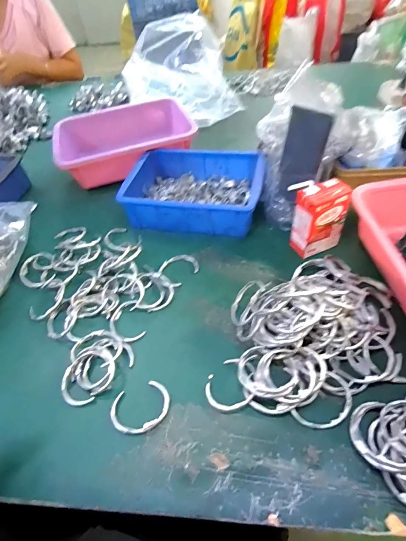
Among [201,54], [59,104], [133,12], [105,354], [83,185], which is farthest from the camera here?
[133,12]

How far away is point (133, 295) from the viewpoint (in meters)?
0.475

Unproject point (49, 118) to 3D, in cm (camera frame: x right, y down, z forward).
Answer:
(-46.1, -45.6, 93.0)

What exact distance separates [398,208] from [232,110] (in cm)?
48.4

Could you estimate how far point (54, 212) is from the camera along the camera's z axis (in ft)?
2.163

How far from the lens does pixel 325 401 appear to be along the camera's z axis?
1.179 ft

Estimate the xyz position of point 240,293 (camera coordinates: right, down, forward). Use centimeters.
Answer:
(5.4, 3.3, 45.5)

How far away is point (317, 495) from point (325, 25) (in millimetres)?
2845

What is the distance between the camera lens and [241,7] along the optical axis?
2168mm

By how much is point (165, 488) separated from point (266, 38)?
2.812m

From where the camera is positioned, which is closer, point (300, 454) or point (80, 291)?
point (300, 454)

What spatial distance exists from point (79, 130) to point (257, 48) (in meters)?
2.192

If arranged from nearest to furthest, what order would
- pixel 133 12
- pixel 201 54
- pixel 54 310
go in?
pixel 54 310
pixel 201 54
pixel 133 12

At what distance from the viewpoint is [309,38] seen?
6.972 feet

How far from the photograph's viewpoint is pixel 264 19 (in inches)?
87.23

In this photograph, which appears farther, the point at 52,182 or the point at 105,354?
the point at 52,182

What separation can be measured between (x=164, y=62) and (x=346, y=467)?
41.56 inches

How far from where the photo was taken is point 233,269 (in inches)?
19.86

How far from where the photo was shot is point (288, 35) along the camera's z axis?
2.060 m

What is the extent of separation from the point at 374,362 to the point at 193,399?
0.739 feet

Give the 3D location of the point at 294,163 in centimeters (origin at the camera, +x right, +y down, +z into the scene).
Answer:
(15.1, -17.6, 51.3)

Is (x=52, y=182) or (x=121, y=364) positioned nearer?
(x=121, y=364)

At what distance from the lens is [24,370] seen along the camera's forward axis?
415mm
